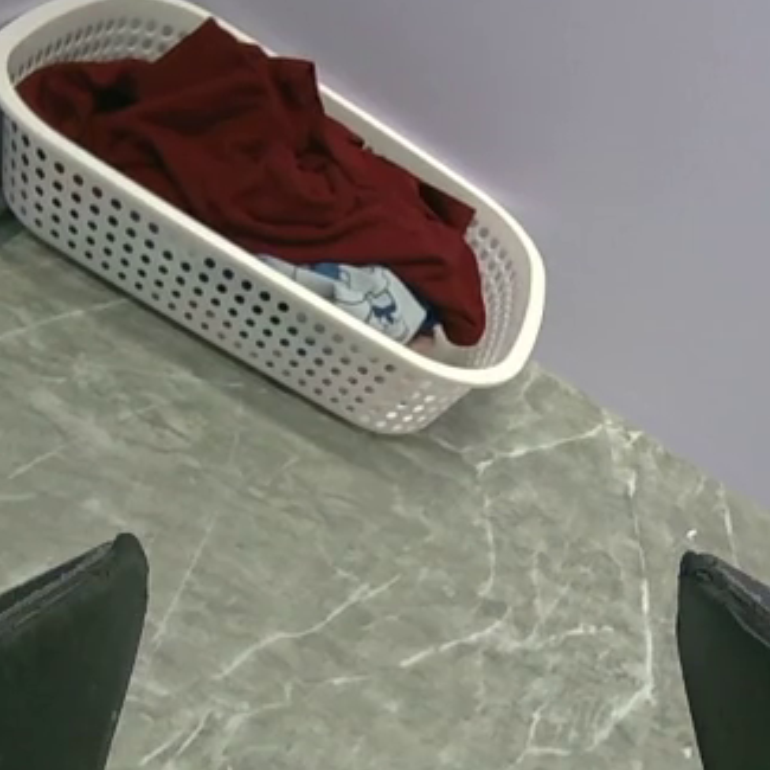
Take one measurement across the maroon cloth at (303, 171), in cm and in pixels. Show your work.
Physical size ≈ 26.1 cm
Edges: (121, 61), (480, 278)
Size in pixels = √((480 - 121)² + (278 - 61)²) = 419 px
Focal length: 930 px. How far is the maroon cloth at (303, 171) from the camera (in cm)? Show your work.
Depth = focal length × physical size / size in pixels = 930 × 26.1 / 419 = 57.9 cm
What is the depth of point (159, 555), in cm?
46.0
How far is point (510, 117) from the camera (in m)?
0.658
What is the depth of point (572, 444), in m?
0.712
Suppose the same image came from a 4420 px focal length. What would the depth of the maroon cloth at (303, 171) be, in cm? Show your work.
Depth = focal length × physical size / size in pixels = 4420 × 26.1 / 419 = 275.3 cm
